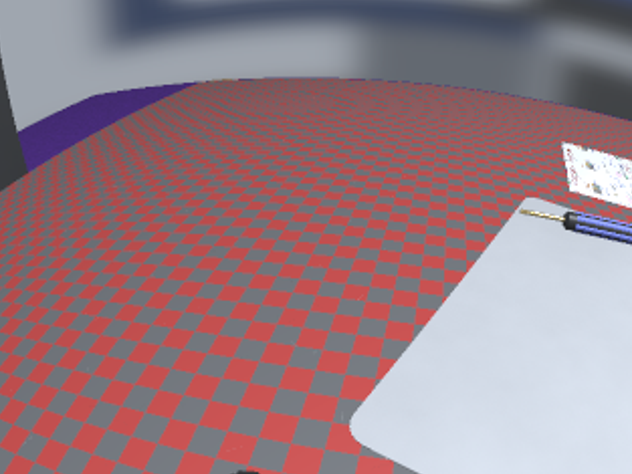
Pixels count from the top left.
Q1. Depth of the point at (340, 398) minus depth of the point at (229, 470)?
A1. About 3.4 centimetres.

Q2. Depth of the point at (307, 184) minus depth of the screwdriver at pixel (596, 226)?
A2. About 10.3 centimetres.

Q3. Depth of the point at (517, 150) minus depth of the point at (536, 265)?
A3. About 23.9 centimetres.

Q4. What's the z-distance of the point at (140, 470) from the camera?
A4. About 17.6 centimetres.

Q5. How far does the camera sit from the point at (610, 454)?
A5. About 16.3 centimetres.

